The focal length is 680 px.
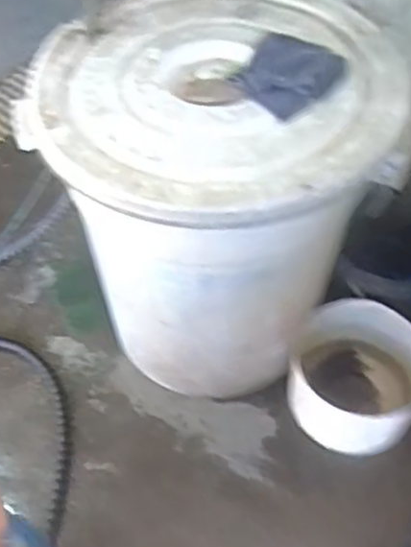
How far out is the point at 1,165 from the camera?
223.3 centimetres

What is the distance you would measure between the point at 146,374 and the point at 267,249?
0.653 m

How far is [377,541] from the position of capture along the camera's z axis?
4.583 ft

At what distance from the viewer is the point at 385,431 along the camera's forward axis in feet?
4.768

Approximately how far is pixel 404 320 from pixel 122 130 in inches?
30.95

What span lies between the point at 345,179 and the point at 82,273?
1.063 metres

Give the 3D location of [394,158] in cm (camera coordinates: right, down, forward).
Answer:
(28.3, -17.3, 106.5)

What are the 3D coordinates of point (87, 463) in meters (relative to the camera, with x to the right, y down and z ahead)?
(-0.268, 0.431, 1.514)

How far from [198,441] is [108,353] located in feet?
1.072

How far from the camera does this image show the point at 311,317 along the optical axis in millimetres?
1522

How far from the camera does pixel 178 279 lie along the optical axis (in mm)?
1196

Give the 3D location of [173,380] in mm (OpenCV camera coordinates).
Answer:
(-77, 252, 1590)

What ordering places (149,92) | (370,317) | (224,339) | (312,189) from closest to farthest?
(312,189)
(149,92)
(224,339)
(370,317)

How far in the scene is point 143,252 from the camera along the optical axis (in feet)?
3.694

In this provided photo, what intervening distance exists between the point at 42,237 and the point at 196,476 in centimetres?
85.2

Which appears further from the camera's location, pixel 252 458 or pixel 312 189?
pixel 252 458

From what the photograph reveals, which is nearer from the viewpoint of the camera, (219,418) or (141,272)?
(141,272)

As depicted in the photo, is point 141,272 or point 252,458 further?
point 252,458

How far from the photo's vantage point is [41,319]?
5.859 feet

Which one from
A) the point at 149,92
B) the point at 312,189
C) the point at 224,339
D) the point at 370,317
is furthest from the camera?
the point at 370,317

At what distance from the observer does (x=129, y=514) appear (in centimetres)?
148.1

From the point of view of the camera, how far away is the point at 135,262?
1180mm

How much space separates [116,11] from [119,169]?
45.0 centimetres
